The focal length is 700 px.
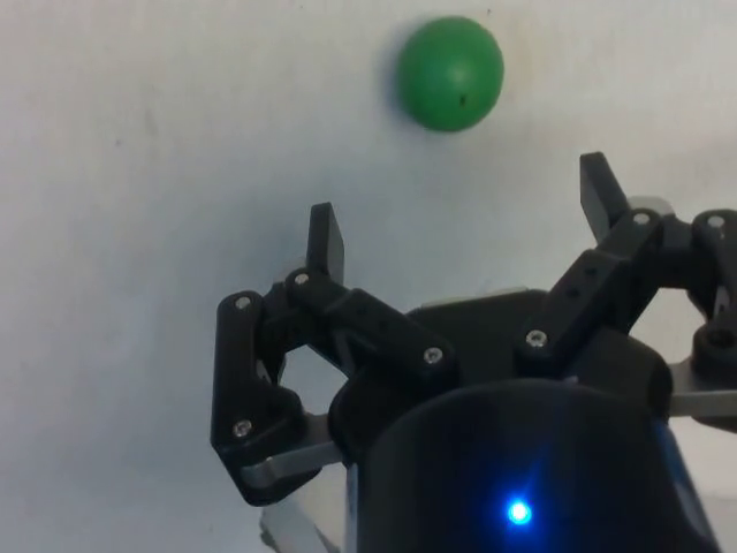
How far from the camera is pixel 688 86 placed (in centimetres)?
32.5

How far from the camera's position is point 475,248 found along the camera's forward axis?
14.61 inches

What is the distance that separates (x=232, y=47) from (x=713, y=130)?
0.229 metres

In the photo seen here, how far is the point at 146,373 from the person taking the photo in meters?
0.405

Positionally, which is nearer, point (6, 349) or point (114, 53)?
point (114, 53)

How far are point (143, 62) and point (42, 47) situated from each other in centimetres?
4.0

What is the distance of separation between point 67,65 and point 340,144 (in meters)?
0.119

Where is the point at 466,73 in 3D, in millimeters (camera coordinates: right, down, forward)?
(39, -86, 282)

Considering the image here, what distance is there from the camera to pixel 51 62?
0.958 feet

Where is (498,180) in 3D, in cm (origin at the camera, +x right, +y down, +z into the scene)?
(6.3, -5.4, 34.7)

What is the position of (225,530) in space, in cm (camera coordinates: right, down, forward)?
(-10.5, 17.4, 50.7)

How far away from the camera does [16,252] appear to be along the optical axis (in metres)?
0.346

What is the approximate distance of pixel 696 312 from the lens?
41.7 centimetres

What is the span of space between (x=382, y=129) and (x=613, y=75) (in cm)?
10.6

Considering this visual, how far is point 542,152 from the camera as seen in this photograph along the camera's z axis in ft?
1.115

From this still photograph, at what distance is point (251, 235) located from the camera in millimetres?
354

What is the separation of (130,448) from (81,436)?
30 mm

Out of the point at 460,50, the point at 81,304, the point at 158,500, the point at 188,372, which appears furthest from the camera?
the point at 158,500

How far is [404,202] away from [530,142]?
0.066 metres

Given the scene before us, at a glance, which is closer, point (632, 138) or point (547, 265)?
point (632, 138)

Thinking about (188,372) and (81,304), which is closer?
(81,304)

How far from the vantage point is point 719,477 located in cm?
51.0

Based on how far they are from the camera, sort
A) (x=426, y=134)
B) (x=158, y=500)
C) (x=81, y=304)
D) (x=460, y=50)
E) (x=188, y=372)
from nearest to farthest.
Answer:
(x=460, y=50) < (x=426, y=134) < (x=81, y=304) < (x=188, y=372) < (x=158, y=500)
